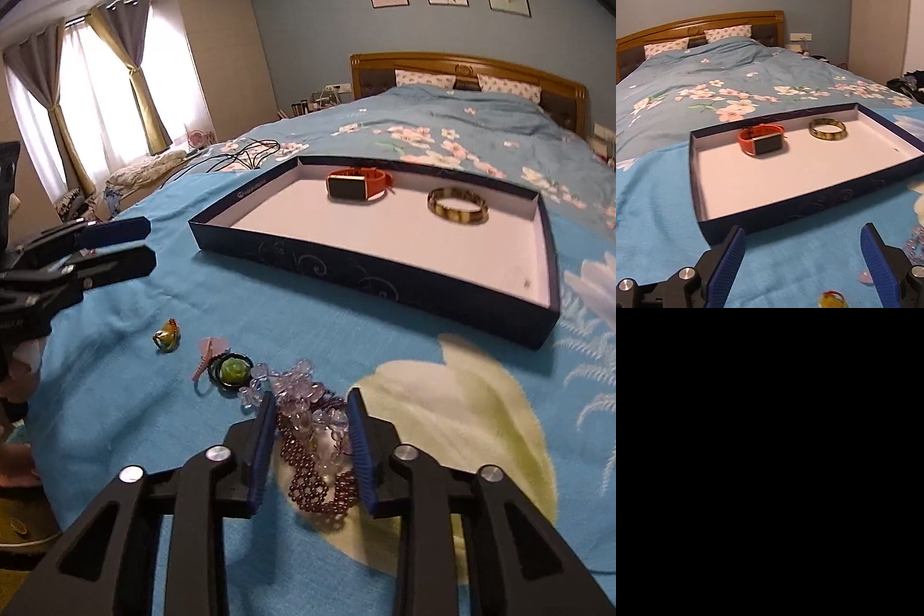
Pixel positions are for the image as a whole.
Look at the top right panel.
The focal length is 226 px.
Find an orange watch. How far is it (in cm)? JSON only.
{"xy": [762, 143], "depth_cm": 29.3}
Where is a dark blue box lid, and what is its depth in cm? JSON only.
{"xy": [818, 196], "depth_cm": 20.7}
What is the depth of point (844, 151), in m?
0.317
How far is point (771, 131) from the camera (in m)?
0.340
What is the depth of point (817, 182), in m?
0.260
